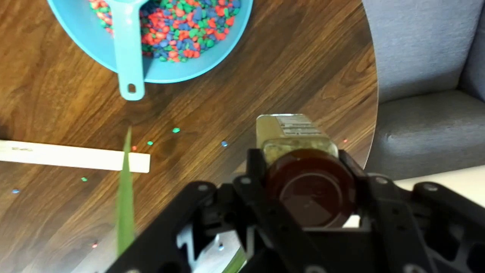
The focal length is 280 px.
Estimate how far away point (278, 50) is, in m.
0.349
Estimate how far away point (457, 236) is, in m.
0.103
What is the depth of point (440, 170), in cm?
117.0
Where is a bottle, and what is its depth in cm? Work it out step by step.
Position in the image: (308, 179)
Edges: (265, 177), (341, 163)
Size in the image = sqrt((341 - 265)^2 + (177 - 163)^2) = 77 px
Real size: about 3.6 cm
Depth = focal length * real size / size in the image = 280 * 3.6 / 77 = 13.1 cm
